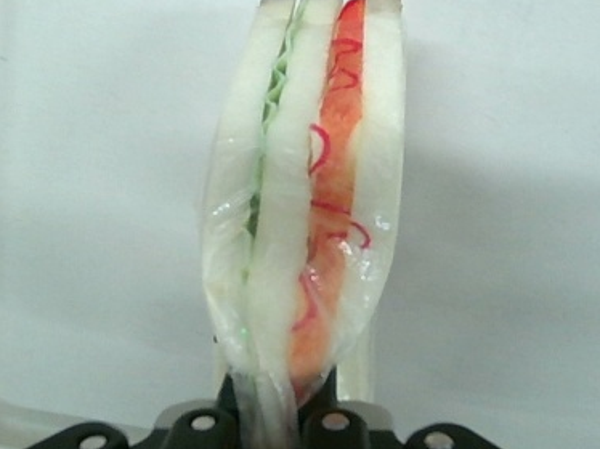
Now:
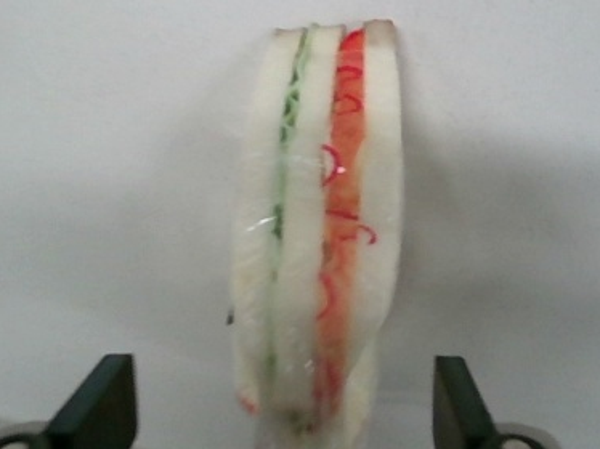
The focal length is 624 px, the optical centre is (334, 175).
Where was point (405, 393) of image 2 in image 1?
[449, 377]
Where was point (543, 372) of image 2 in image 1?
[574, 353]
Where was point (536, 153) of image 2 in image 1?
[567, 153]
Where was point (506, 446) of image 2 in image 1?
on the gripper
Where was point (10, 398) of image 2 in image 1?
[77, 394]
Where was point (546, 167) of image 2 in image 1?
[576, 166]
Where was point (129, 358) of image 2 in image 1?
on the gripper
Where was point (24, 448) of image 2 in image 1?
on the gripper
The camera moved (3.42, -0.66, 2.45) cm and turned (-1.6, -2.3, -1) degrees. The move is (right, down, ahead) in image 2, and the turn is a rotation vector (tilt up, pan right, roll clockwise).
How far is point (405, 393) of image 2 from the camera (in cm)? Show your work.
In image 1: (449, 377)
Lens distortion: small
With the camera's turn undone = (449, 377) rotated by (1.6, 2.3, 1) degrees = (471, 362)
Parallax in x = 471 - 405 = 66 px
Pixels from centre = 471 - 334 = 137 px
Depth = (focal length · move right - pixels from centre · move ahead) / parallax = (624 · 3.42 - 137 · 2.45) / 66 = (2134.08 - 335.65) / 66 = 1798.43 / 66 = 27.2 cm
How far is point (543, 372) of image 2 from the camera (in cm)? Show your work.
In image 1: (574, 353)
Lens distortion: small
With the camera's turn undone = (574, 353) rotated by (1.6, 2.3, 1) degrees = (598, 341)
Parallax in x = 598 - 543 = 55 px
Pixels from centre = 598 - 334 = 264 px
Depth = (focal length · move right - pixels from centre · move ahead) / parallax = (624 · 3.42 - 264 · 2.45) / 55 = (2134.08 - 646.8) / 55 = 1487.28 / 55 = 27.0 cm
